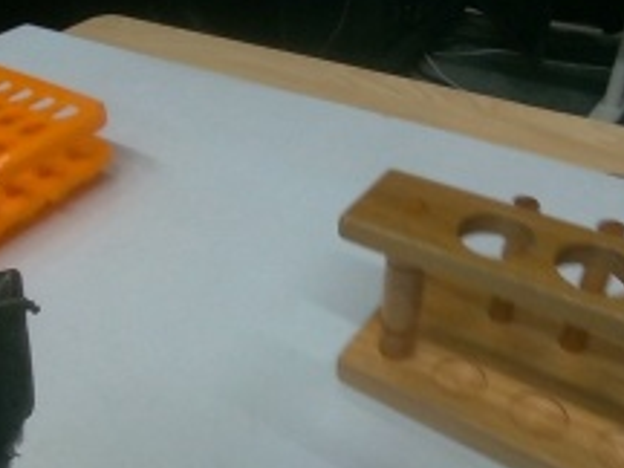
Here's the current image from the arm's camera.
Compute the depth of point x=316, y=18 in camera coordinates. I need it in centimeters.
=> Roughly 157.7 centimeters
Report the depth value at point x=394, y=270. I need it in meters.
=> Roughly 0.219 meters
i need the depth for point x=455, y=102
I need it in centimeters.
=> Roughly 48.9 centimeters
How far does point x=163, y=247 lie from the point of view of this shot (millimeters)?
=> Roughly 331 millimeters
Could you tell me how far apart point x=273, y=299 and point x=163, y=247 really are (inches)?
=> Roughly 2.9 inches
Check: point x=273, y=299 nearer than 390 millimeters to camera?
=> Yes
